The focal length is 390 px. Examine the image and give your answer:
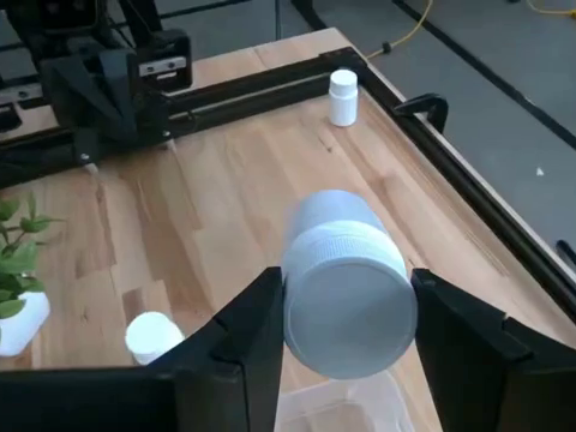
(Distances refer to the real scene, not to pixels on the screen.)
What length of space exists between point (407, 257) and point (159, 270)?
27.6 cm

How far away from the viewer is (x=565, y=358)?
5.6cm

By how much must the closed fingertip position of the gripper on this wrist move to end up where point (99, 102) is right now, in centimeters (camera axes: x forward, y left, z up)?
(19.9, 16.2, 10.6)

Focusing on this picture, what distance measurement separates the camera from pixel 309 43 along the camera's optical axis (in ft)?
2.317

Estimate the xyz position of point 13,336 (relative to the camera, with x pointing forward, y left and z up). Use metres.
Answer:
(0.369, 0.248, -0.110)

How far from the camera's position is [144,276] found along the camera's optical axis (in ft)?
1.437

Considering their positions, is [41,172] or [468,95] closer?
[41,172]

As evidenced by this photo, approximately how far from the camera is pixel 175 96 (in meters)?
0.604

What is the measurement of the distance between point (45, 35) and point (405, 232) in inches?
15.26

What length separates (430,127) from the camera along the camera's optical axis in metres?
0.537

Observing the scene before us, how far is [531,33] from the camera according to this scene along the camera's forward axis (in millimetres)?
2316

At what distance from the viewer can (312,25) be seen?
8.212 ft

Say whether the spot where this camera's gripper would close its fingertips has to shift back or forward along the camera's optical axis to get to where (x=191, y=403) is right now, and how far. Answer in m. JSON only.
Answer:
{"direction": "back", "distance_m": 0.065}

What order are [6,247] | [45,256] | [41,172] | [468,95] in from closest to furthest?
[6,247], [45,256], [41,172], [468,95]

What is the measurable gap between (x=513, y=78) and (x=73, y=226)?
2.293m

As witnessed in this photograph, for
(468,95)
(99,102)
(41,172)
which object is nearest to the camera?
(99,102)

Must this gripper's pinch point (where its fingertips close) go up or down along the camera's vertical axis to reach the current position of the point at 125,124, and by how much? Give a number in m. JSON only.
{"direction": "up", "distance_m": 0.089}

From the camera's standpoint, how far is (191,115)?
0.580 m

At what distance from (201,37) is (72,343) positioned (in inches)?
92.89

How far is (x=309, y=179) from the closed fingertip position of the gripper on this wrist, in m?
0.406

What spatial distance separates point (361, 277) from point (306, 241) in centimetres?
2.0

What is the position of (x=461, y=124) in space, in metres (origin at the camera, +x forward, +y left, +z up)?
(1.844, -0.851, 0.450)

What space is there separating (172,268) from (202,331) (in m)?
0.389

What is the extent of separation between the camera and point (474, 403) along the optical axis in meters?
0.067

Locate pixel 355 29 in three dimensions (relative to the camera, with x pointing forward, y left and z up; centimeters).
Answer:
(244.9, -43.5, 119.0)

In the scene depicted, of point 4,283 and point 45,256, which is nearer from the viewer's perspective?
point 4,283

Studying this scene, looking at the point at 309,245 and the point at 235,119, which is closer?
the point at 309,245
